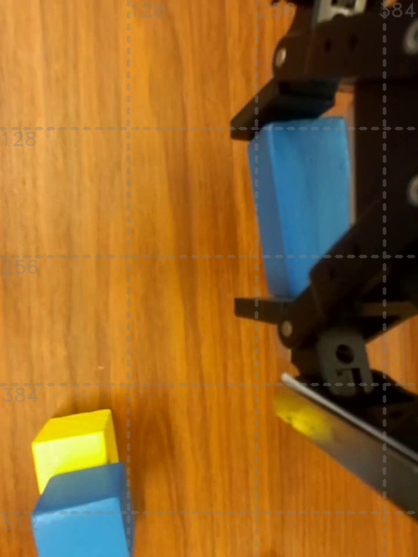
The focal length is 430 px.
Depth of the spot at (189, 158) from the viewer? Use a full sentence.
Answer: The camera is separated from the spot at (189, 158) by 0.204 metres.
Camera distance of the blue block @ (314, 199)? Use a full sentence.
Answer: Looking through the camera, the blue block @ (314, 199) is about 0.143 metres away.
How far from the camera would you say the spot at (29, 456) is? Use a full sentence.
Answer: The spot at (29, 456) sits 0.202 metres from the camera.
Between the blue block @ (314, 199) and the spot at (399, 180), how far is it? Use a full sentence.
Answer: Taking depth into account, the spot at (399, 180) and the blue block @ (314, 199) are 0.071 metres apart.
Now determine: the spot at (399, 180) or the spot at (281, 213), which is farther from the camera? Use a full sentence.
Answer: Of the pair the spot at (399, 180) and the spot at (281, 213), the one farther out is the spot at (281, 213).
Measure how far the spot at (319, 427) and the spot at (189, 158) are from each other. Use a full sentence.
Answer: Going straight from the spot at (319, 427) to the spot at (189, 158) covers 0.142 metres.
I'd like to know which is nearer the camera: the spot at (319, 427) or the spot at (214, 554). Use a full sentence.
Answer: The spot at (319, 427) and the spot at (214, 554) differ in depth, and the closer of them is the spot at (319, 427).
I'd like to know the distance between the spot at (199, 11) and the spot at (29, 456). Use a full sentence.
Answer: The vector from the spot at (199, 11) to the spot at (29, 456) has a length of 0.225 metres.
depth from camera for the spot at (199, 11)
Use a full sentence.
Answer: The camera is separated from the spot at (199, 11) by 0.202 metres.
